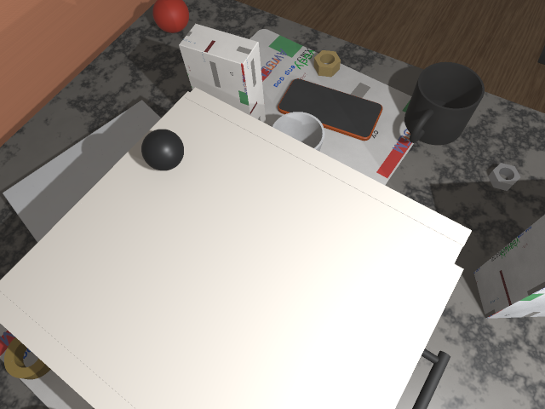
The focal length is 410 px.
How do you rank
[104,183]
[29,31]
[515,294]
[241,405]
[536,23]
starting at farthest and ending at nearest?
[536,23], [29,31], [515,294], [104,183], [241,405]

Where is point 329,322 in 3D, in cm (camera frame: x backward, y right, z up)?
(-33.0, 4.6, -9.5)

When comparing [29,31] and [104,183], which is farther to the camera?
[29,31]

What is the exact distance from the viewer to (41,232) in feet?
1.798

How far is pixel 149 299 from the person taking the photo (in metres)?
0.346

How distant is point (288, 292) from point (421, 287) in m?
0.110

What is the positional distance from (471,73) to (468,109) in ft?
0.221

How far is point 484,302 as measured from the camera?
49.8 cm

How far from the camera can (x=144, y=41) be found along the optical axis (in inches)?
29.65

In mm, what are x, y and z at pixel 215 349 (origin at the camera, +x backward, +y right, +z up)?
(-324, -45, -115)

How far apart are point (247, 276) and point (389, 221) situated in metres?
0.137

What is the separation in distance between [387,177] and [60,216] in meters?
0.462

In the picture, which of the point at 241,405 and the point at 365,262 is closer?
the point at 241,405

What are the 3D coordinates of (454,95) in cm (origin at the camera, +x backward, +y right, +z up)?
(-62.8, 27.9, 16.7)

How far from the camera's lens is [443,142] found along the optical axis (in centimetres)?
61.1

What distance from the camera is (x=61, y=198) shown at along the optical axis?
57.1 cm

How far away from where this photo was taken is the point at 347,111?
64.4 cm

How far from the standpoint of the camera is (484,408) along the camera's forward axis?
1.488ft

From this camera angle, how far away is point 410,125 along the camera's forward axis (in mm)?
621

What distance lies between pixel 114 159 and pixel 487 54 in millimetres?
1628

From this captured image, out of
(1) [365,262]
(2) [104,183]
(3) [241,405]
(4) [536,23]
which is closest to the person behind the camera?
(3) [241,405]

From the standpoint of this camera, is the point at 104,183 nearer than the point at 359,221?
No

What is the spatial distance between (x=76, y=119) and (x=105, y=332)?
1.499 feet
